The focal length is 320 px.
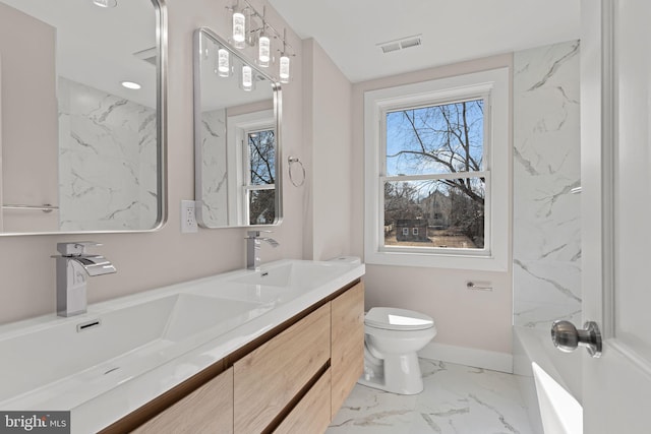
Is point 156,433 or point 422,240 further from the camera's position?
point 422,240

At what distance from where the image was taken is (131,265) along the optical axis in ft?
3.42

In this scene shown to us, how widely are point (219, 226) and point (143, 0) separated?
2.83ft

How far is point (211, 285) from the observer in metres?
1.17

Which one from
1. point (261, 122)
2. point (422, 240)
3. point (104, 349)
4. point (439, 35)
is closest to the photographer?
point (104, 349)

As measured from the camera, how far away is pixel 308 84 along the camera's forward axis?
213 centimetres

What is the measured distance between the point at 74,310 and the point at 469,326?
2487mm

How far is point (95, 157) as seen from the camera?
0.97 m

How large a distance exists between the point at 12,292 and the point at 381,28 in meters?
2.22

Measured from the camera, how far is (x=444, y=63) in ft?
8.20

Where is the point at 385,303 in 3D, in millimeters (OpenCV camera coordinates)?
(511, 743, 2729)

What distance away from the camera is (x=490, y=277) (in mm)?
2408

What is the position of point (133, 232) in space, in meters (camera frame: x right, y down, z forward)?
(-0.63, 0.05, 1.04)

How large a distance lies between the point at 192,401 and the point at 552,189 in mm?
2521

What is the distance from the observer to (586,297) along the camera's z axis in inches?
23.6

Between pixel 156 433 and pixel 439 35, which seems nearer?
pixel 156 433

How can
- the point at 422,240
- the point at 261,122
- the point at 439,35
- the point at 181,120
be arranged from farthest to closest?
the point at 422,240, the point at 439,35, the point at 261,122, the point at 181,120

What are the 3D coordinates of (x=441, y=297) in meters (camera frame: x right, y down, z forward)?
(0.93, 0.64, 2.55)

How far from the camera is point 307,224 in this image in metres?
2.12

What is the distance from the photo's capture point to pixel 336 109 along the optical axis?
8.32ft

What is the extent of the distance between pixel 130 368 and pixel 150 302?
45 centimetres

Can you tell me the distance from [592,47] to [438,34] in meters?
1.81

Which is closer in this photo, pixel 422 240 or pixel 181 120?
pixel 181 120
